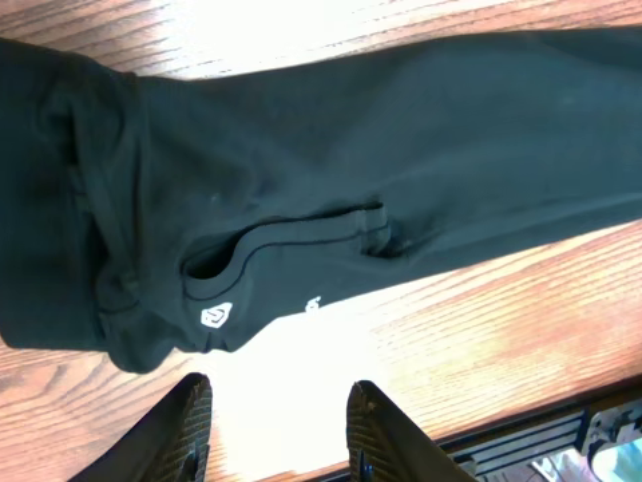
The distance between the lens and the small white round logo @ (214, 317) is 10.8 inches.
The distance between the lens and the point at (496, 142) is 11.4 inches.
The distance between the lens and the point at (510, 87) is 11.0 inches.
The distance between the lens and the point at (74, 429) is 12.2 inches.
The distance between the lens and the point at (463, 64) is 10.4 inches.
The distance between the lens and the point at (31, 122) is 8.1 inches.
